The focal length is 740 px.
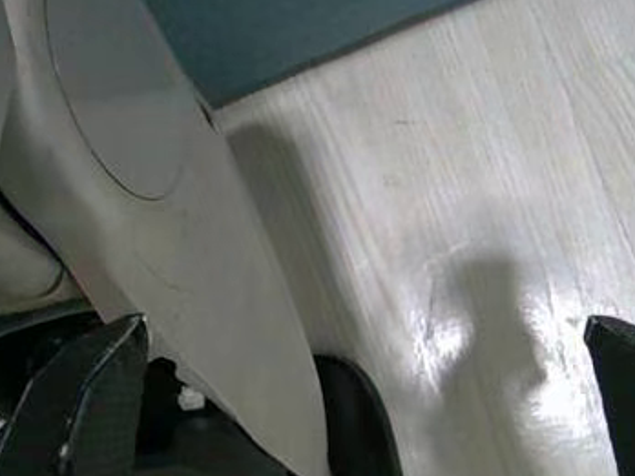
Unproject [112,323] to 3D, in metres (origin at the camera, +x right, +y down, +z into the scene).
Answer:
(-0.029, 0.012, 0.103)

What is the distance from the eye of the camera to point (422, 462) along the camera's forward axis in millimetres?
493

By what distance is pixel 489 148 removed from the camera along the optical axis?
0.509 m

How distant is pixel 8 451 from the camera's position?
0.249 feet

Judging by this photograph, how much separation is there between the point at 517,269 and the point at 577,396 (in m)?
0.090

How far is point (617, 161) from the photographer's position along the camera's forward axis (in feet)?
1.598

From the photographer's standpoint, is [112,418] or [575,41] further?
[575,41]

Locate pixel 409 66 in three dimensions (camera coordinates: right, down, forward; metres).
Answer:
(0.065, -0.122, 0.526)

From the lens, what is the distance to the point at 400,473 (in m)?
0.489

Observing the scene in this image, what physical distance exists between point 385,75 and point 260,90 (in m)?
0.093

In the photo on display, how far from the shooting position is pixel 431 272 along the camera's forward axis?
0.508 m

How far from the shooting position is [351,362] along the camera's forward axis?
0.506 metres

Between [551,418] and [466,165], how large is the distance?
17.7 centimetres

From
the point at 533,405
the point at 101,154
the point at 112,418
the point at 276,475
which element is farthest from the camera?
the point at 533,405

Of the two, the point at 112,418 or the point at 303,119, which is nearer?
the point at 112,418

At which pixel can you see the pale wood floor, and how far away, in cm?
(603, 159), 49.0 cm

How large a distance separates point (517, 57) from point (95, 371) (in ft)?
1.554

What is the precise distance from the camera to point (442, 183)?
51.3cm
